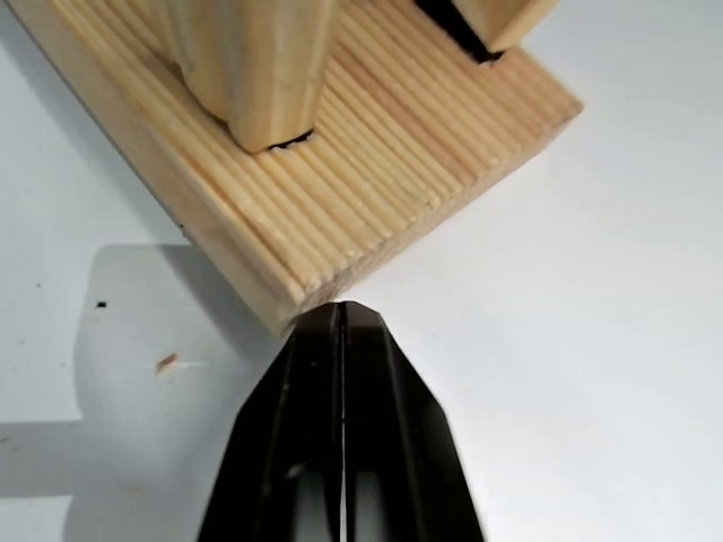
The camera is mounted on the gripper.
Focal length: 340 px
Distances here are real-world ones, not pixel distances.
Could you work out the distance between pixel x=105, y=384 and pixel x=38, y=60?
approx. 125 mm
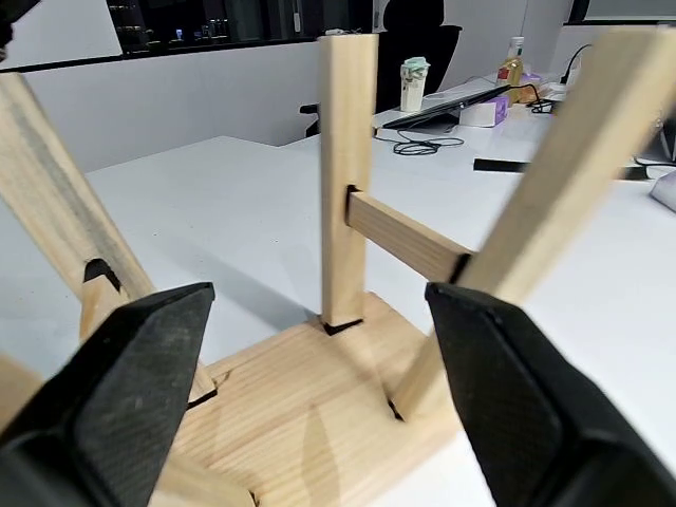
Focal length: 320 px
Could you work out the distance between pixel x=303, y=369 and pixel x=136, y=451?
approx. 188 mm
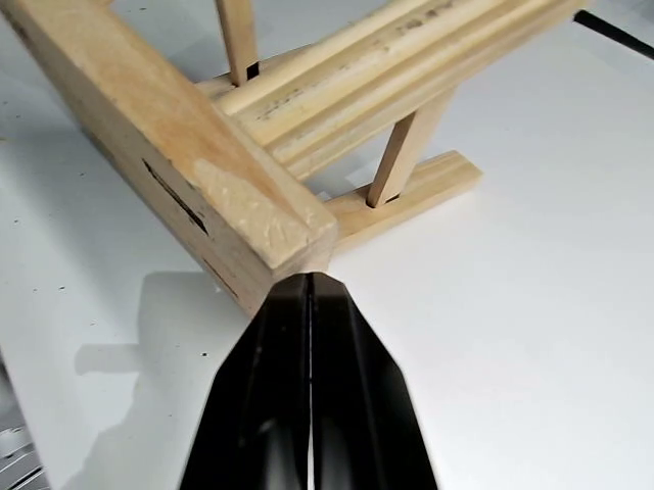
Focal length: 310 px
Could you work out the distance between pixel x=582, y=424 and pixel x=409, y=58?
approx. 213 mm
